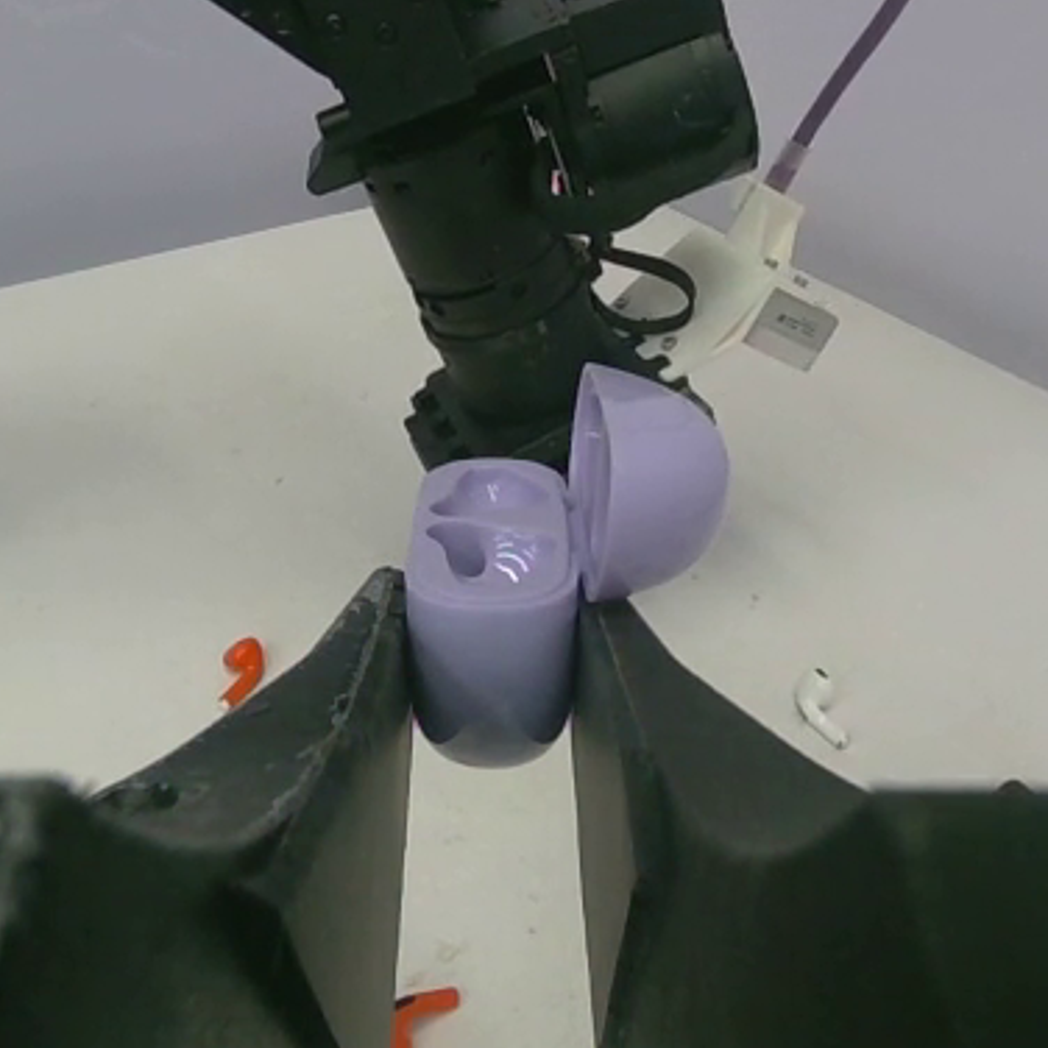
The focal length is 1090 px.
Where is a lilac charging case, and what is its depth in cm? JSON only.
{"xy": [511, 544], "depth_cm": 12.7}
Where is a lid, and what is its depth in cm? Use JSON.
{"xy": [648, 452], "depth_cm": 12.1}
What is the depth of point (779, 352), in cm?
40.6
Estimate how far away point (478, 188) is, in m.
0.320
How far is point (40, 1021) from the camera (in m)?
0.036
